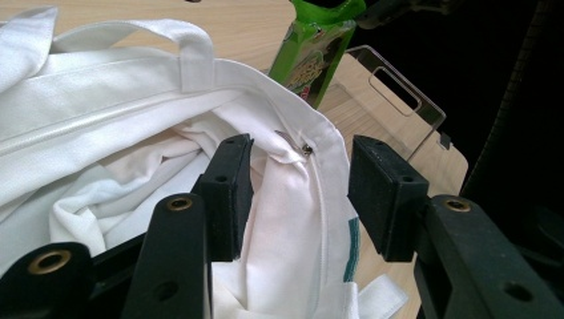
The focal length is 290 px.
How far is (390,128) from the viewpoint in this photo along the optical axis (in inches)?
18.44

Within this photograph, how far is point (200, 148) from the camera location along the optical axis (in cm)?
25.9

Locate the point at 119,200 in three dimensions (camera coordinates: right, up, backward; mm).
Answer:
(-116, -29, -204)

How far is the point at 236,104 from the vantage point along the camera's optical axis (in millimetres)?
241

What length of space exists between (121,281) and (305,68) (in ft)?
0.839

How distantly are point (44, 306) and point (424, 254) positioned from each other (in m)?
0.083

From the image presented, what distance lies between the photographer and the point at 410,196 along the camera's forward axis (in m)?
0.080

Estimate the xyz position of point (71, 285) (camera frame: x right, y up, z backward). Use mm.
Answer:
(-39, -23, -52)

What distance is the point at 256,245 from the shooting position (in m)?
0.222

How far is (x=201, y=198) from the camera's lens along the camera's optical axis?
0.250ft

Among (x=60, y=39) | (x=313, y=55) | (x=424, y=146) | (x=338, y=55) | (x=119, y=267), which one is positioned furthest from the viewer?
(x=424, y=146)

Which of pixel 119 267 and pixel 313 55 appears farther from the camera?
pixel 313 55

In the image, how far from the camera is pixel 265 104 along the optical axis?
0.786ft

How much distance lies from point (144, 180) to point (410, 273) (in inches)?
11.02

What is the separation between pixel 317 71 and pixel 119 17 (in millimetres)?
250

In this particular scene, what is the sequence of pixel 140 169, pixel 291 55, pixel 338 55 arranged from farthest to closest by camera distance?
pixel 338 55, pixel 291 55, pixel 140 169

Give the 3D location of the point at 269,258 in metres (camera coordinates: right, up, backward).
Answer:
(-0.010, -0.076, -0.221)

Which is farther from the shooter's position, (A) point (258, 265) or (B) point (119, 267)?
(A) point (258, 265)

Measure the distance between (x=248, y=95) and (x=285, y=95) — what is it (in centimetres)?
3.8

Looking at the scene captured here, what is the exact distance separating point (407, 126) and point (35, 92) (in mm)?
454

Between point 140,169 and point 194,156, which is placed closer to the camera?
point 140,169

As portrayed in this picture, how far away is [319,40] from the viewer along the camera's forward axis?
10.19 inches

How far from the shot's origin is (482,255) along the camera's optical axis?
0.057 meters
